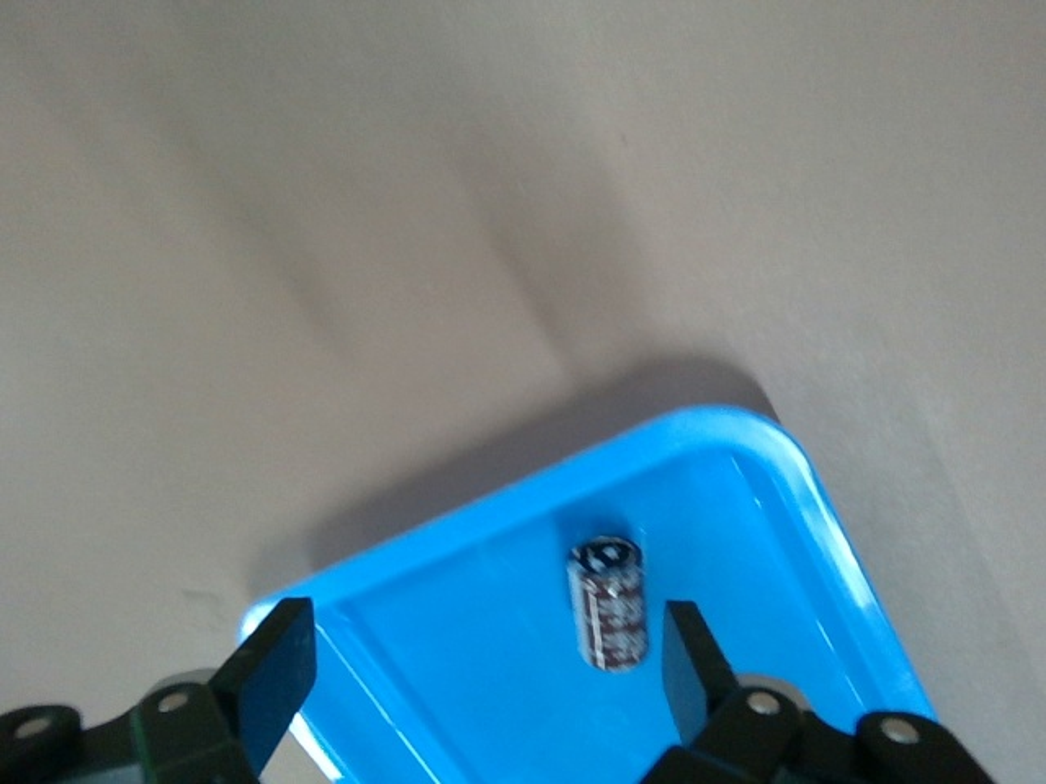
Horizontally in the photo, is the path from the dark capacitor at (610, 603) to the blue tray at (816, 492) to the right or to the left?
right
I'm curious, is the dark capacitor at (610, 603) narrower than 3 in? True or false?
true
